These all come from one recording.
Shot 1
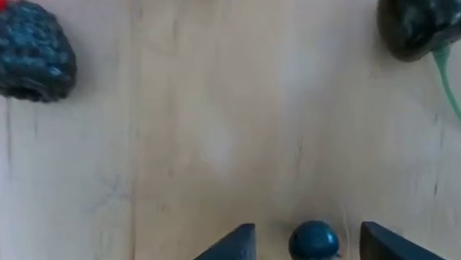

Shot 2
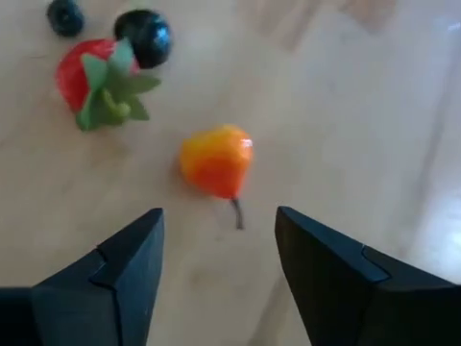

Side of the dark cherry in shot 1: right.
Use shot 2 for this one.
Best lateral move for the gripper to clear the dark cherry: right.
